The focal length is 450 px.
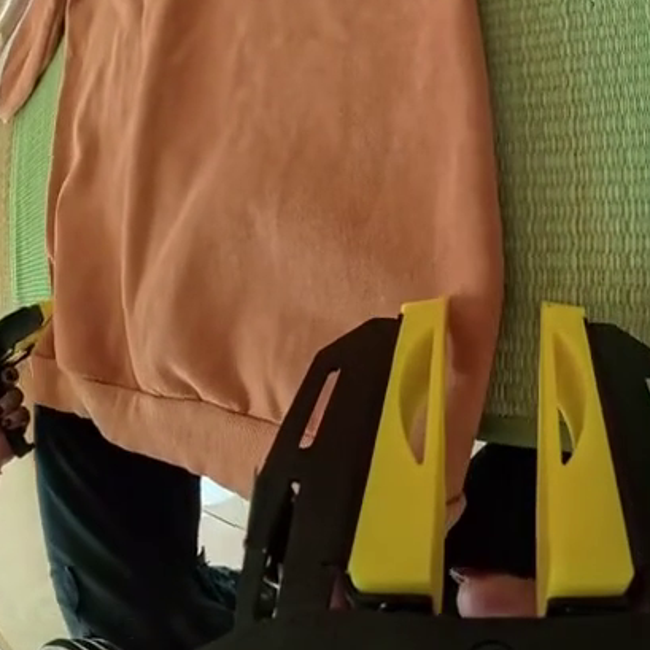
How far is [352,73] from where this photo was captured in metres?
0.252

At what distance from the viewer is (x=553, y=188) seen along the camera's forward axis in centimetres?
19.1

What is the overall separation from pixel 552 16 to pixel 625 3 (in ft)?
0.129

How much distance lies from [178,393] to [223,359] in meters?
0.065

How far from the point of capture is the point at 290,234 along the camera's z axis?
0.916 ft

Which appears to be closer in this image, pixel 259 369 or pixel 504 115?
pixel 504 115

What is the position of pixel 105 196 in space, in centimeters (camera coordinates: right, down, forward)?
(-23.4, -12.6, 44.6)

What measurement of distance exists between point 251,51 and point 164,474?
1.590ft

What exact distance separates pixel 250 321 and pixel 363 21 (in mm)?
202

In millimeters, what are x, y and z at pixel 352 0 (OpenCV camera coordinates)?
(1, -205, 248)

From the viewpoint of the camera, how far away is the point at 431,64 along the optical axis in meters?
0.215

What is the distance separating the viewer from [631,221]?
0.167 meters

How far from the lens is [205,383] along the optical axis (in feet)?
1.074

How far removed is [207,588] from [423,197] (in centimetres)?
50.4

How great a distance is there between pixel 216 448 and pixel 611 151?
0.314 m

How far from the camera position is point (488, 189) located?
7.73 inches

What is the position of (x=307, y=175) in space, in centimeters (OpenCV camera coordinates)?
(-1.4, -9.0, 27.1)

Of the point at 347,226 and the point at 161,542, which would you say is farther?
the point at 161,542

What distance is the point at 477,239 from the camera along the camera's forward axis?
0.200 metres

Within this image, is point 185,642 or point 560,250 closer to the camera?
point 560,250

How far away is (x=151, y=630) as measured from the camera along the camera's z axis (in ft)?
1.401

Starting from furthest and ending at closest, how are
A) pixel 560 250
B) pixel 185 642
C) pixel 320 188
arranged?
1. pixel 185 642
2. pixel 320 188
3. pixel 560 250

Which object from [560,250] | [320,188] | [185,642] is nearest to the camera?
[560,250]
